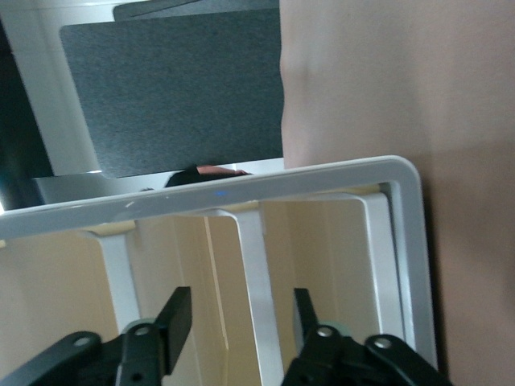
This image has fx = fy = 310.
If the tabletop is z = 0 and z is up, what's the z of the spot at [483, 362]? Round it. 0 cm
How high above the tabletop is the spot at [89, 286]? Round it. 18 cm
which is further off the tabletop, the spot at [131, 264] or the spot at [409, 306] the spot at [131, 264]
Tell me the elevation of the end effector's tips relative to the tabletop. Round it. 10 cm
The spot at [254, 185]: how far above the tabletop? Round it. 9 cm
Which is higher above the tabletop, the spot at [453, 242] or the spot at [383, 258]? the spot at [383, 258]
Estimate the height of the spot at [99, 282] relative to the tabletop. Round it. 18 cm
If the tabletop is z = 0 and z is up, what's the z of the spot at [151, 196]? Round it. 14 cm
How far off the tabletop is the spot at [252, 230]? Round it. 9 cm
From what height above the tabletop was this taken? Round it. 10 cm
